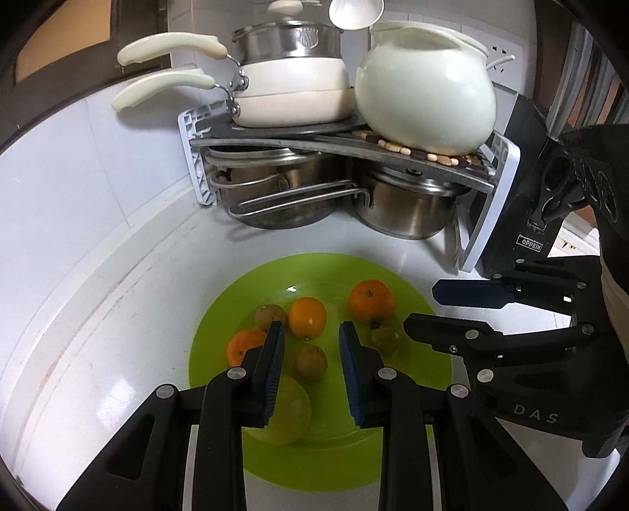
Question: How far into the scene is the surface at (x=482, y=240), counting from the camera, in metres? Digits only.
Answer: 0.205

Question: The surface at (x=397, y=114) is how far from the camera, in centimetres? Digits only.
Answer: 17.3

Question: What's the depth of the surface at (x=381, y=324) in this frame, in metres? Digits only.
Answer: 0.190

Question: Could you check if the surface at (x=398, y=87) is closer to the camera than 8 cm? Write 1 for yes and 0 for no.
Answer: 0

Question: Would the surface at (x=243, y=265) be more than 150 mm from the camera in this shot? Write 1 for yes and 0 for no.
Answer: 1

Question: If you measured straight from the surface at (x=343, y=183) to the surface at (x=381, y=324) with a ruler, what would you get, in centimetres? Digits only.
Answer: 17.6

